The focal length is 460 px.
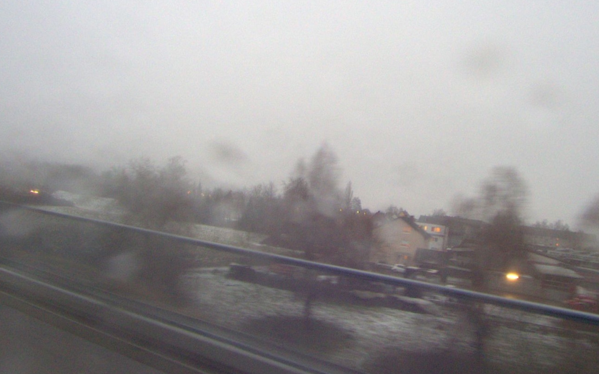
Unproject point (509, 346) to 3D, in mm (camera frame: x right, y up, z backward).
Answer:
(7035, -5126, -14381)

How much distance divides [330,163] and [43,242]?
35772 millimetres

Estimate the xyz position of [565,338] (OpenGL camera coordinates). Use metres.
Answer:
(8.56, -4.68, -13.71)

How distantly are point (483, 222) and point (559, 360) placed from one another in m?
19.5

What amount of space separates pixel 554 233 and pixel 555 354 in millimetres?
3835

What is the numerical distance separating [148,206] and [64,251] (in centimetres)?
1891

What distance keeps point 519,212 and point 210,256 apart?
31.8 metres

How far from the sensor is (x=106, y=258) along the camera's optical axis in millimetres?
5543

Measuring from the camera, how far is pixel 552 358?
14.0 metres

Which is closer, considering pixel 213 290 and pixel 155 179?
pixel 213 290

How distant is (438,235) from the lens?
117ft

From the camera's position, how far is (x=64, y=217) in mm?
6131

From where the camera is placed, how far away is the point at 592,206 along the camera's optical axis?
28.1m

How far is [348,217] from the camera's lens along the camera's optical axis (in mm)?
40561

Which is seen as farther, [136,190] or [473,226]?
[473,226]

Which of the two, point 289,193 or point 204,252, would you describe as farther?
point 289,193

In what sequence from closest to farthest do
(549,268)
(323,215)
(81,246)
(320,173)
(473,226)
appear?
(81,246) → (549,268) → (473,226) → (320,173) → (323,215)

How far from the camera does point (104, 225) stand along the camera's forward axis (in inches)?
218

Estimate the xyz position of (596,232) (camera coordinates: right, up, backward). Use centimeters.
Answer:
(1960, -279, -2853)

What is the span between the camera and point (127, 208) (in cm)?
2456

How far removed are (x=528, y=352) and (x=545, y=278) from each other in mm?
2734

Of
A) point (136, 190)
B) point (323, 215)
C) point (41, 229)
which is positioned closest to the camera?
point (41, 229)

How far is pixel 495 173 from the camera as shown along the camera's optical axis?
3392 centimetres
